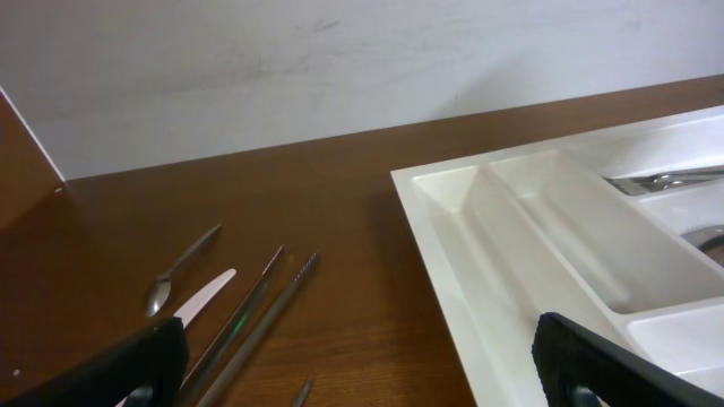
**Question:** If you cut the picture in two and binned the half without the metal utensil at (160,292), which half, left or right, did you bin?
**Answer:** Right

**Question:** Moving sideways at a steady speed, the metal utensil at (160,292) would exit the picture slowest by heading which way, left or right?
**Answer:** Right

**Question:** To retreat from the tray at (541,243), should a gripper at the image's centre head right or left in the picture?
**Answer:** Left

